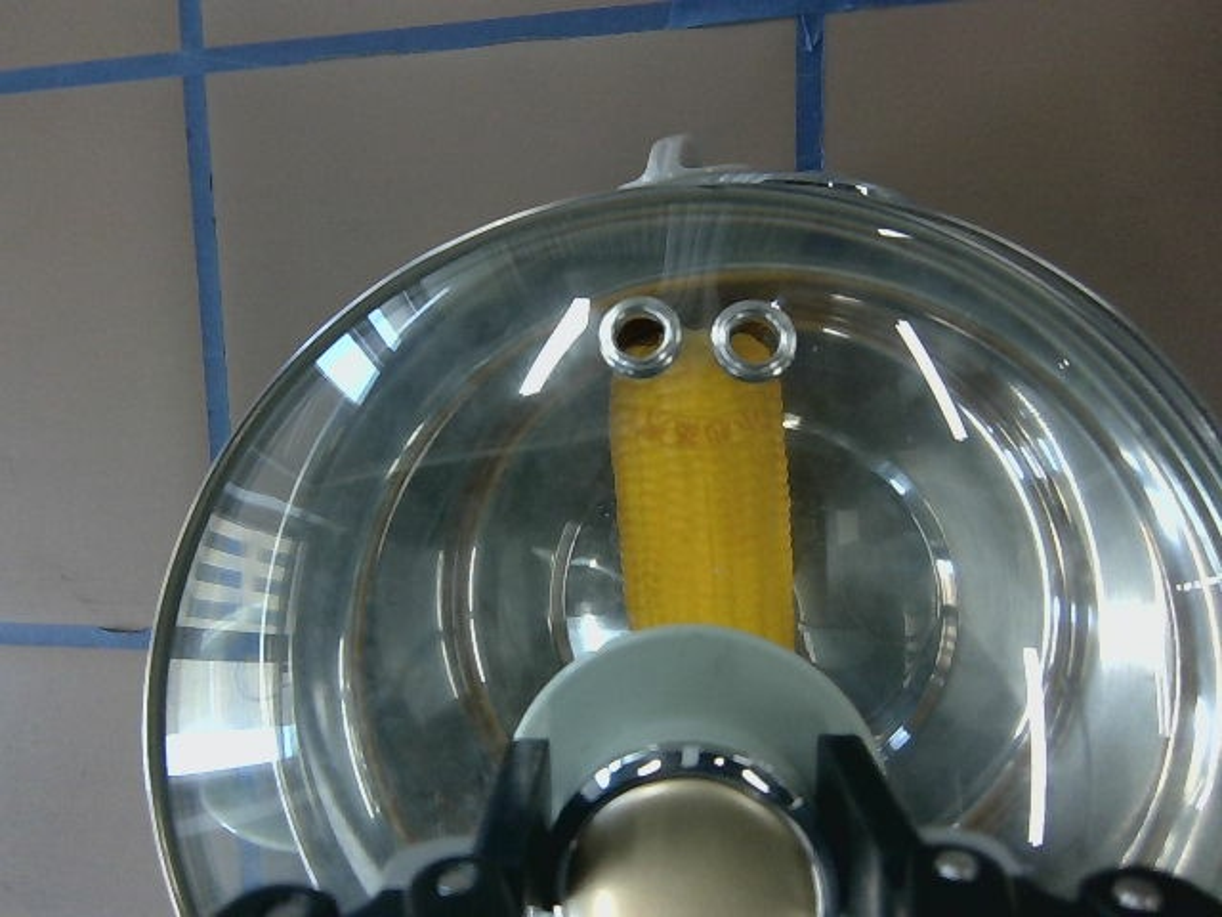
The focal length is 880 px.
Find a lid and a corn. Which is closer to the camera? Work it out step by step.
Lid: at (948, 472), depth ~ 26.4 cm
Corn: at (697, 434), depth ~ 23.4 cm
Depths: 23.4 < 26.4
Answer: corn
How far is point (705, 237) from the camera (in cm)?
20.9
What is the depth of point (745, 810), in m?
0.140
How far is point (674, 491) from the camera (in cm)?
23.7
